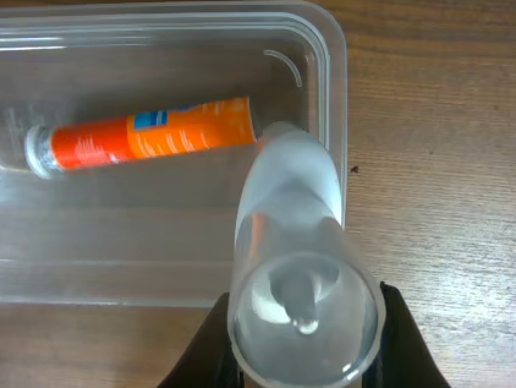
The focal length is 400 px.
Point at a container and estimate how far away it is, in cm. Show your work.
Pixel: (113, 235)
Edges: (118, 5), (118, 302)
Apparent size = 302 - 5 = 297 px
Physical size ≈ 21.8 cm
Depth = focal length · physical size / apparent size = 400 · 21.8 / 297 = 29.4 cm
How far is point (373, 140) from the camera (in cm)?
26.1
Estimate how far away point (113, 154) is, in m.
0.25
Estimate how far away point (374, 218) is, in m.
0.28
